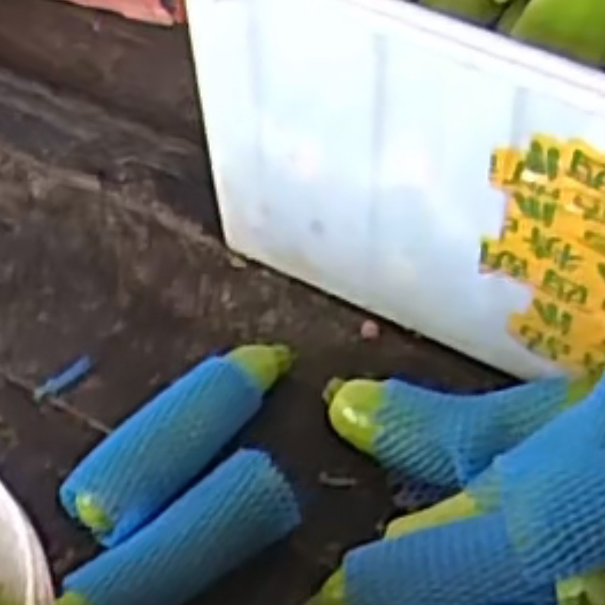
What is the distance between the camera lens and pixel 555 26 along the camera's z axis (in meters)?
0.89

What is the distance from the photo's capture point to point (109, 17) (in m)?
1.52

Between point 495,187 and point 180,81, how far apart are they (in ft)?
1.67

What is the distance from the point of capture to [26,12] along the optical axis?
1468 millimetres

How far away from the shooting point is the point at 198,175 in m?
1.28

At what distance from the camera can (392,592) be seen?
0.92 m

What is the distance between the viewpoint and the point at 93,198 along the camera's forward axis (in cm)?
125.7

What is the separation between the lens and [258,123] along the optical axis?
104.8cm

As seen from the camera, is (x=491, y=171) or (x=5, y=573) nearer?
(x=5, y=573)

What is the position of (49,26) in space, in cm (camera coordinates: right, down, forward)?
(-28.2, -30.9, 145.4)

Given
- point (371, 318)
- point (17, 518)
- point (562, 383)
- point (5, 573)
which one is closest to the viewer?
point (17, 518)

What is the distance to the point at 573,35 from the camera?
0.90 meters

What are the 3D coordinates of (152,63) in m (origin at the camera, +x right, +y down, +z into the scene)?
(-0.159, -0.255, 1.377)

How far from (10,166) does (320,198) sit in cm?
37.3

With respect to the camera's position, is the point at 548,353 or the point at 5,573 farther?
the point at 548,353

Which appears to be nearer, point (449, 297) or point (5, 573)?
point (5, 573)

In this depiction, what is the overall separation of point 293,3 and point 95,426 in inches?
15.59

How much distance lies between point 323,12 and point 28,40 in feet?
1.97

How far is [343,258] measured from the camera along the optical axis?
3.647ft

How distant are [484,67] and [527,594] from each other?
0.35 meters

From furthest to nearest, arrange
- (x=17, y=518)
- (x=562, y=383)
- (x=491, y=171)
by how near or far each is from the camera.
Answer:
(x=562, y=383) → (x=491, y=171) → (x=17, y=518)

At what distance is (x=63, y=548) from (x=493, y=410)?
0.34 meters

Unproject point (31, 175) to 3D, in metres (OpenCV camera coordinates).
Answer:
(-0.261, -0.124, 1.274)
